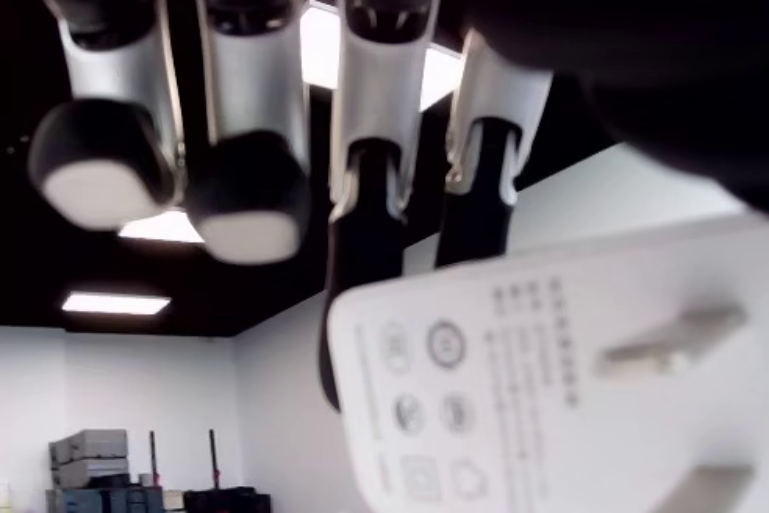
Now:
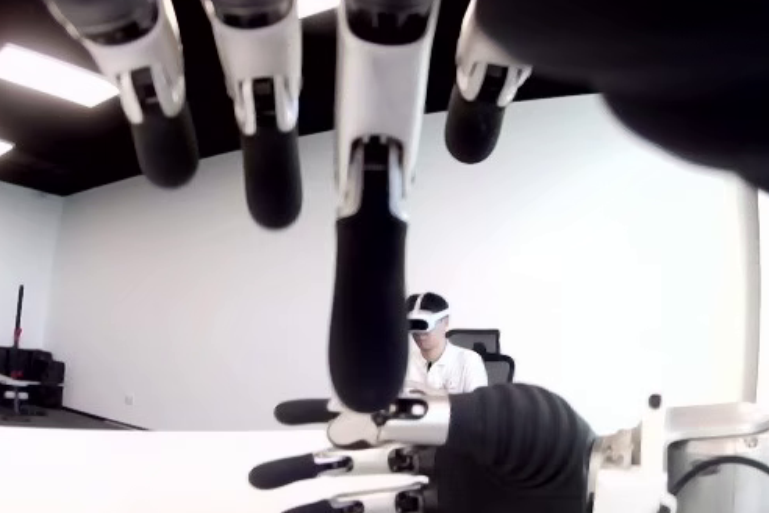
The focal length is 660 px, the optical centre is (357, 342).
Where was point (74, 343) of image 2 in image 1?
[277, 473]
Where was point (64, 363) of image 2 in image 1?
[269, 495]
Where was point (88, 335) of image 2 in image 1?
[289, 464]
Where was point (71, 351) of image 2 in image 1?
[274, 481]
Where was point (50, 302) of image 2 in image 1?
[243, 440]
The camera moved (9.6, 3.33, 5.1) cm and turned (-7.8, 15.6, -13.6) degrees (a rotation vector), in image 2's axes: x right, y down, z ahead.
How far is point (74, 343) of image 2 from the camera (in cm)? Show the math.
In image 1: (277, 473)
Lens distortion: too large to triangulate
Estimated depth ≈ 619.0 cm
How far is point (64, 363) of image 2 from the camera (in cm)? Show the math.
In image 1: (269, 495)
Lens distortion: too large to triangulate
Estimated depth ≈ 624.5 cm
